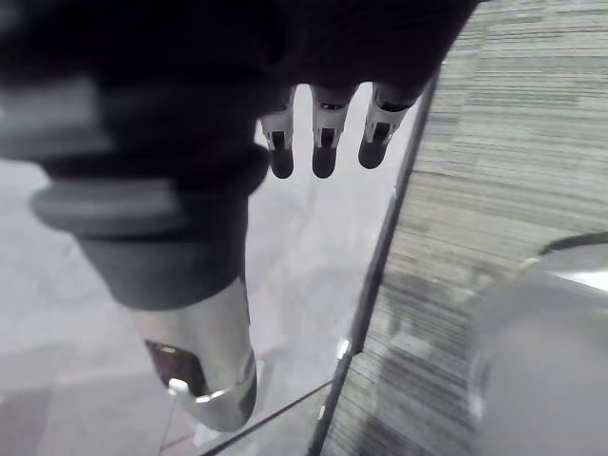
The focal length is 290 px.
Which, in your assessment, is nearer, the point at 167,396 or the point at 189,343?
the point at 189,343

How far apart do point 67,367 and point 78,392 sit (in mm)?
24

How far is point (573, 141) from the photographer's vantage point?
489mm

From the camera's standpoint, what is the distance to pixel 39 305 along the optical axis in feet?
0.533

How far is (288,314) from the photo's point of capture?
0.389 m

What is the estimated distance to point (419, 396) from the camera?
1.843 feet

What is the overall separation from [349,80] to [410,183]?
605mm

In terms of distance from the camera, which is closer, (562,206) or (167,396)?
(167,396)

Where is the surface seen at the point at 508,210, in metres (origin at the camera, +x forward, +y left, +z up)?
(0.524, -0.389, 0.051)

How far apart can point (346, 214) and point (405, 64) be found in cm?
37.7

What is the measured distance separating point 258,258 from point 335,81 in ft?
0.826

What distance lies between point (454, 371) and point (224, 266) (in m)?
0.596

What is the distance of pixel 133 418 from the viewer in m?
0.236

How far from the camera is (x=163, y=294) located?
87 mm

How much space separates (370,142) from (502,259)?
496 millimetres

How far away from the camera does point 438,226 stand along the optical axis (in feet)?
1.907

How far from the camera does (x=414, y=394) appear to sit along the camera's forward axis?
0.566m

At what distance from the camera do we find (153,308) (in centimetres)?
9.0

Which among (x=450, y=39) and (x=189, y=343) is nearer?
(x=450, y=39)

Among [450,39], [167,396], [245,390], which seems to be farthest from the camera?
[167,396]

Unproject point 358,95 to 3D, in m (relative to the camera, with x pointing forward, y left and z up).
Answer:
(0.380, -0.083, 0.188)

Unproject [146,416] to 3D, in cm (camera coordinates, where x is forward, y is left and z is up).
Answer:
(24.7, 12.6, -15.2)

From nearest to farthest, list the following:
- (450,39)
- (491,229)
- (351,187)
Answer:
(450,39) → (351,187) → (491,229)
